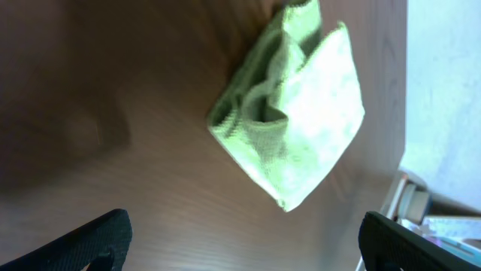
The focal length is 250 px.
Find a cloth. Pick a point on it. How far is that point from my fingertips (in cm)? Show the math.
Where the fingertips would meet: at (240, 222), depth ≈ 9.5 cm
Cloth: at (286, 115), depth ≈ 15.2 cm
Forward = object depth - fingertip depth = 15.2 - 9.5 = 5.7 cm
Right of the fingertips ≈ 2.8 cm
Down from the fingertips ≈ -4.6 cm
Total distance = √(forward² + right² + down²) = √(5.7² + 2.8² + (-4.6)²) = 7.8 cm
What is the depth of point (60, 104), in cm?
10.2
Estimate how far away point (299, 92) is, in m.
0.168
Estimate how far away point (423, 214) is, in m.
1.152
